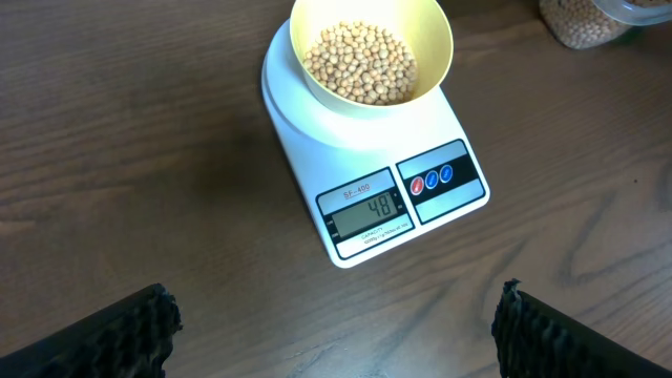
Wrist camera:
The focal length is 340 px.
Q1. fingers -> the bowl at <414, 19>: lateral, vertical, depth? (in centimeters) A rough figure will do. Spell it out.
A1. Right: six centimetres; up: seven centimetres; forward: twenty-four centimetres.

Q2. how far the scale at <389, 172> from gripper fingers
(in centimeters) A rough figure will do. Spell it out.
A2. Twenty centimetres.

